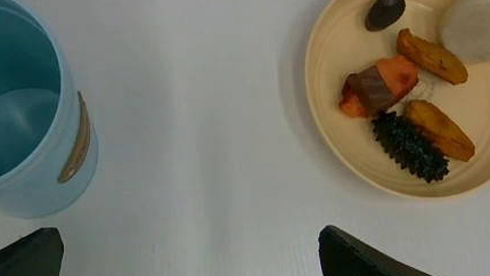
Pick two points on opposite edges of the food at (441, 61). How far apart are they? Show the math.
Actual size ≈ 6.6 cm
Edges: (398, 38), (467, 76)
Size in the image = √((467 - 398)² + (76 - 38)²) = 79 px
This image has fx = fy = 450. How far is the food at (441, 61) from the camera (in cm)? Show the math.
Depth = focal length · actual size / size in the image = 450 · 6.6 / 79 = 37.6 cm
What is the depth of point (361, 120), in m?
0.38
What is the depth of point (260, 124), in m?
0.38
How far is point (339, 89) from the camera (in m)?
0.38
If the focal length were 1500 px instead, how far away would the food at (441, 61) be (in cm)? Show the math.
Depth = focal length · actual size / size in the image = 1500 · 6.6 / 79 = 125.3 cm
